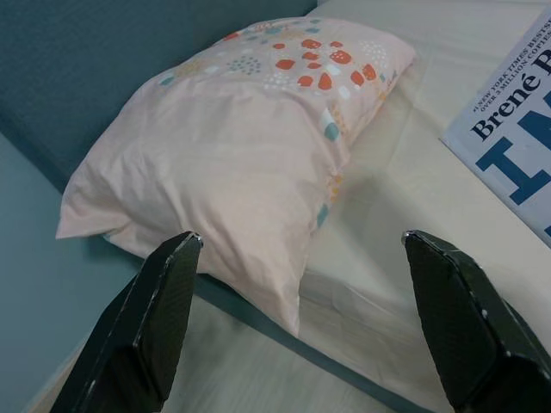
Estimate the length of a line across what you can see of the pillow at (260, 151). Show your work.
Actual size ≈ 35.6 cm
Edges: (131, 97), (335, 183)
Apparent size = √((335 − 131)² + (183 − 97)²) = 221 px
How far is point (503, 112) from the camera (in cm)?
25.0
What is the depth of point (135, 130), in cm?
50.8
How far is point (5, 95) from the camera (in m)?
0.429
